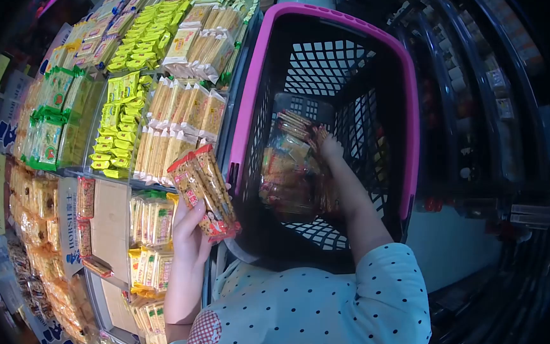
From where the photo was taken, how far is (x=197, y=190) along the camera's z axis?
0.221 metres

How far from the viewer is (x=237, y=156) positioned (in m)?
0.306

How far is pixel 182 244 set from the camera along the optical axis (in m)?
0.216

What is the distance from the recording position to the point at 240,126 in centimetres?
31.0

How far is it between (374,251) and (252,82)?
326 mm

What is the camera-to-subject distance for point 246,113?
31.2 centimetres

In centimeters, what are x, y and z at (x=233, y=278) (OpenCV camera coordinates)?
(-8.2, 21.0, 34.1)

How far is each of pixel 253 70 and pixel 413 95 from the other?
1.179ft

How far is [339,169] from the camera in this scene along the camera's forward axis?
1.522ft

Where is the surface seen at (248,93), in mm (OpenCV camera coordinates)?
(-46, -133, 315)

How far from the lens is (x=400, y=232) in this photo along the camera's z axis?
34.0cm

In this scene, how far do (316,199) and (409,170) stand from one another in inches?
12.24

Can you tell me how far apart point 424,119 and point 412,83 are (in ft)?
1.542

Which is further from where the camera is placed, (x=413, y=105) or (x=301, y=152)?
(x=301, y=152)

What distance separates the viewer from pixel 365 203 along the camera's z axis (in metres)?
0.346

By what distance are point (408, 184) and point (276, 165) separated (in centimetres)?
39.7

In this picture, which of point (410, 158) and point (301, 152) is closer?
point (410, 158)

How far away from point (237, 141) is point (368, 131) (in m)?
1.020

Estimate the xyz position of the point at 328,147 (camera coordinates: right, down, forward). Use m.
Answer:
(0.156, -0.073, 0.558)

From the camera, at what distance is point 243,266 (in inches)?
14.31
